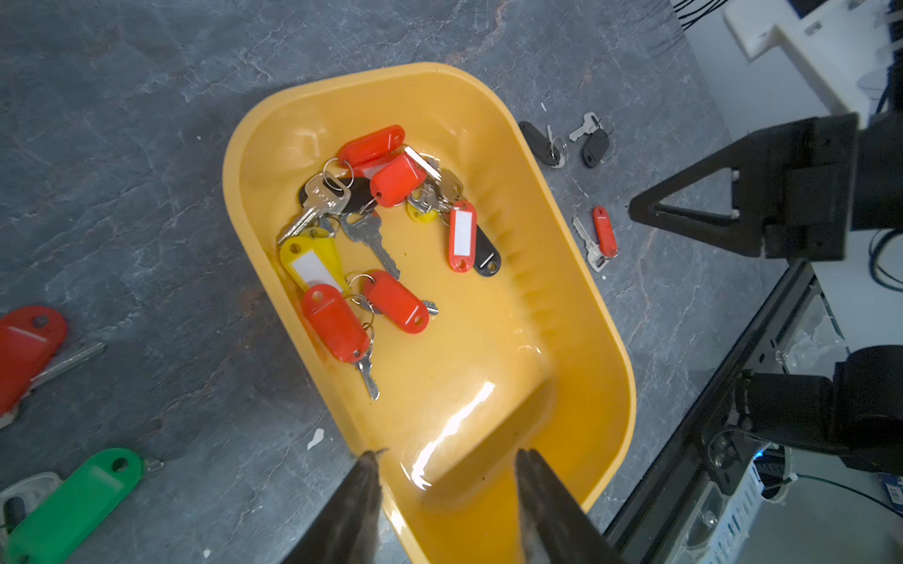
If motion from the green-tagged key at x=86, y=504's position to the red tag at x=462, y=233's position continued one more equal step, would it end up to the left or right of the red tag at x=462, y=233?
right
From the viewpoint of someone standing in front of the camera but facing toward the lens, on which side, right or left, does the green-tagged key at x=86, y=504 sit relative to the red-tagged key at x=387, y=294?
right
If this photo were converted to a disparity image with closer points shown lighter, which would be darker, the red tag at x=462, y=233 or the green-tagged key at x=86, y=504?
the red tag
